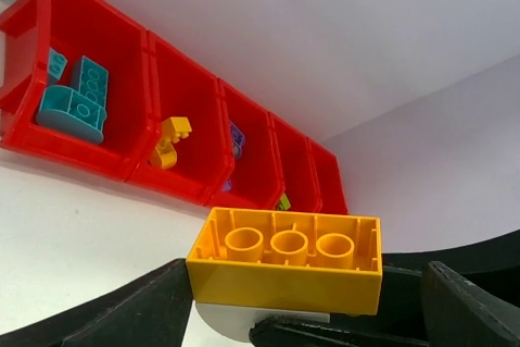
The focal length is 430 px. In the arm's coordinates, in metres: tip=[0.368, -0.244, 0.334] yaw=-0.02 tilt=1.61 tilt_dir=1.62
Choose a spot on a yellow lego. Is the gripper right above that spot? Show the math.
Yellow lego: at (287, 258)
Going straight down, the gripper lands at: (304, 268)
Gap right in the picture ≈ -0.015 m
Gap up in the picture ≈ -0.006 m, ignoring height (the point only appears above the landing spot because of the viewpoint)
Picture right, in the arm's axes = (cos(yaw), sin(yaw)) = (cos(-0.02), sin(-0.02)) = (1.000, -0.020)
Picture up, in the arm's axes = (-sin(yaw), cos(yaw)) = (0.020, 1.000)
Move = gap right × picture right + gap up × picture up = -0.015 × (1.000, -0.020) + (-0.006) × (0.020, 1.000) = (-0.015, -0.006) m
Goal = tip + move = (0.368, -0.244) + (-0.015, -0.006) = (0.353, -0.250) m
Length of the move = √((-0.015)² + (-0.006)²) = 0.016 m
Lined up (within 0.02 m)? 0.016 < 0.02, so yes
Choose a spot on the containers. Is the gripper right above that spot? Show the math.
Containers: at (42, 155)
Going straight down, the gripper lands at: (304, 268)
Gap right in the picture ≈ -0.028 m
Gap up in the picture ≈ 0.213 m
Picture right, in the arm's axes = (cos(yaw), sin(yaw)) = (cos(-0.02), sin(-0.02)) = (1.000, -0.020)
Picture up, in the arm's axes = (-sin(yaw), cos(yaw)) = (0.020, 1.000)
Move = gap right × picture right + gap up × picture up = -0.028 × (1.000, -0.020) + 0.213 × (0.020, 1.000) = (-0.024, 0.214) m
Goal = tip + move = (0.368, -0.244) + (-0.024, 0.214) = (0.344, -0.030) m
Length of the move = √((-0.024)² + 0.214²) = 0.215 m
Lined up (within 0.02 m)? 0.215 ≥ 0.02, so no
